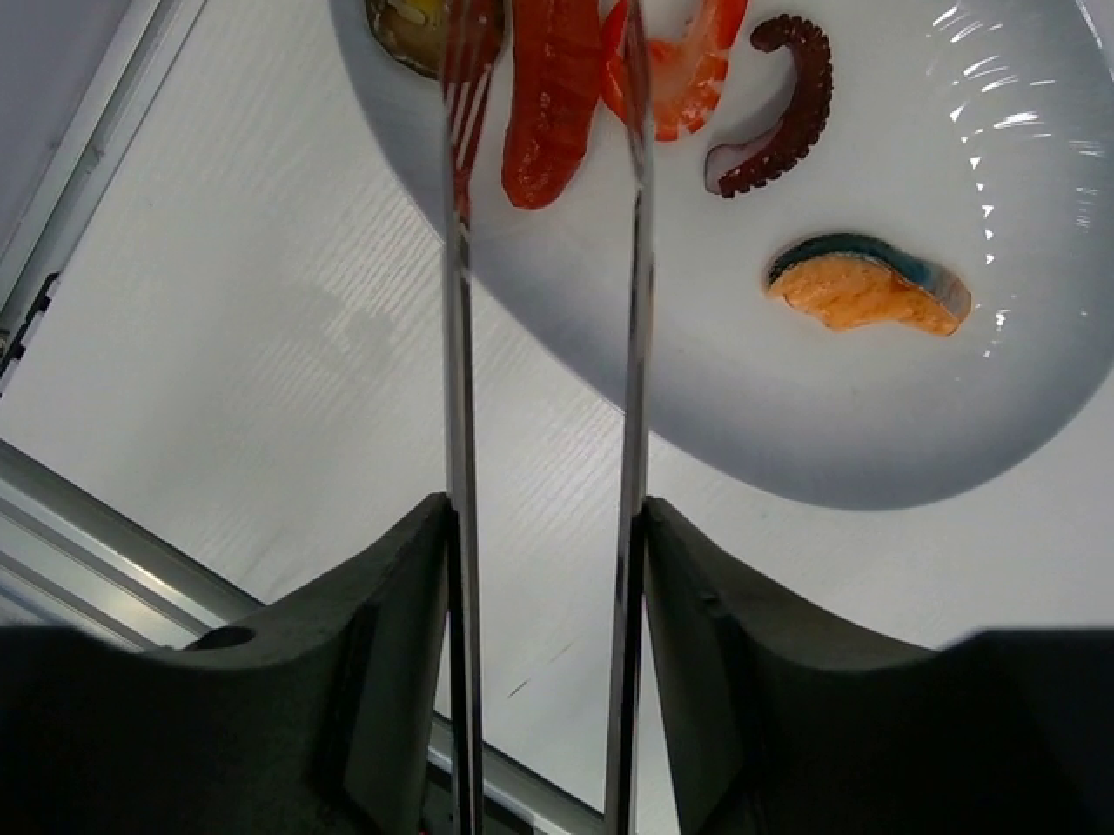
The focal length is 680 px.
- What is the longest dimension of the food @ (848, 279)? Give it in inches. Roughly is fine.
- I'd guess 3 inches.
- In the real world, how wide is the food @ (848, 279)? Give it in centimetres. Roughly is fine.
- Around 3 centimetres, I'd say.
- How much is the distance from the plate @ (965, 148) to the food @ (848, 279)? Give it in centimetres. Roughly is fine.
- About 6 centimetres, straight-line.
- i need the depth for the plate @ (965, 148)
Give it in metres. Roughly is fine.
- Maybe 0.24 metres.
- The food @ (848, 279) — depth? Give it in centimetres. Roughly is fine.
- 25 centimetres or so.
